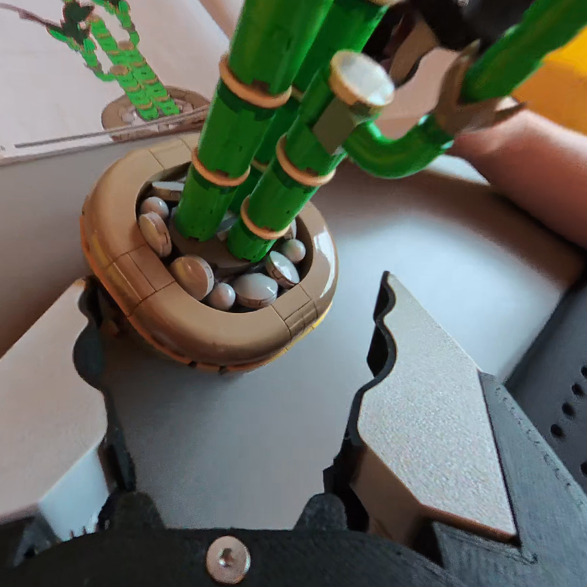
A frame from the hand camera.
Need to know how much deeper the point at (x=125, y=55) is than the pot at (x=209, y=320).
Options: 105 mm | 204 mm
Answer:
105 mm
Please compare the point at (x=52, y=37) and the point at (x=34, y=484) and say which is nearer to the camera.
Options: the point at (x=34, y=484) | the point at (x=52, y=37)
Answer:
the point at (x=34, y=484)
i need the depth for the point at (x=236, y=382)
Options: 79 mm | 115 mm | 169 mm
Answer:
169 mm
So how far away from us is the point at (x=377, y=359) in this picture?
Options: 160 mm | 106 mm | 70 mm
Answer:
106 mm
